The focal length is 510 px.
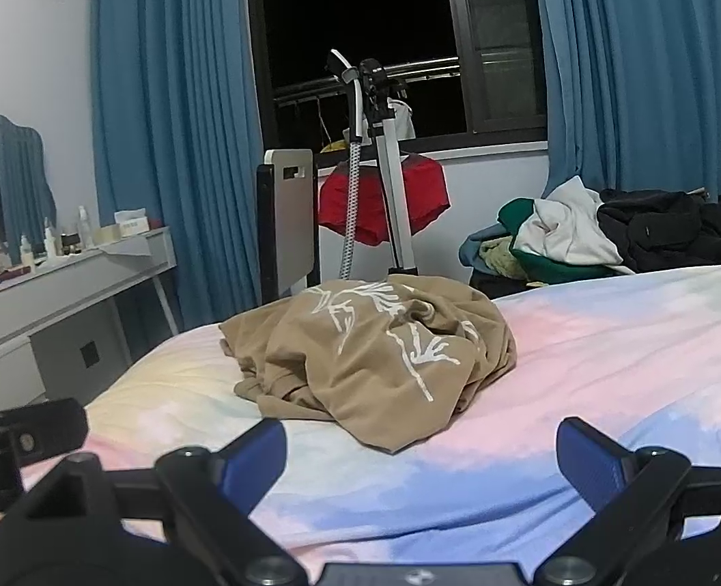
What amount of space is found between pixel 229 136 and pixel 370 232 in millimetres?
758

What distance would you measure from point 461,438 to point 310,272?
109.0cm

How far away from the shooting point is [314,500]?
0.349 metres

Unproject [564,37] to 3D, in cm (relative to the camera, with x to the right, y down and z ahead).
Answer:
(63.3, -83.6, 139.5)

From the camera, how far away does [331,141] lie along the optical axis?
93.03 inches

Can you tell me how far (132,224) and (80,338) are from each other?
1.628 ft

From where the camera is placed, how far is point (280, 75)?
2121 millimetres

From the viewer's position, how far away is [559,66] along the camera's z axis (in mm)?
1423

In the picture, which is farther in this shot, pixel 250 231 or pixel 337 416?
pixel 250 231

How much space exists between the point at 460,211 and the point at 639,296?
116.4cm

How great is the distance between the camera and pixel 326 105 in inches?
90.54

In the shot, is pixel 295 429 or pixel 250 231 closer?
pixel 295 429

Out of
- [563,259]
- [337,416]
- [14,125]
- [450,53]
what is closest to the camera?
[337,416]

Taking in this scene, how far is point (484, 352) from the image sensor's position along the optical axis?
0.484m

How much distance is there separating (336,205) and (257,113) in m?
0.682

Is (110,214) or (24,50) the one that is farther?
(110,214)

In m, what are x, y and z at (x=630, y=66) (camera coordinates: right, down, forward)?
(0.876, -0.772, 1.396)

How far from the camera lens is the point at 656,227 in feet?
3.689

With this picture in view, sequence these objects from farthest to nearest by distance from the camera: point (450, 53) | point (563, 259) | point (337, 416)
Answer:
point (450, 53)
point (563, 259)
point (337, 416)

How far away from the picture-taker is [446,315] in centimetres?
50.2

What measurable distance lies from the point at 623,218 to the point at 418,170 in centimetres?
58.8

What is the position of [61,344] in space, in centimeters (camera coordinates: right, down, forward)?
(-114.9, 18.4, 168.9)

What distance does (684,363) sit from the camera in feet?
1.409
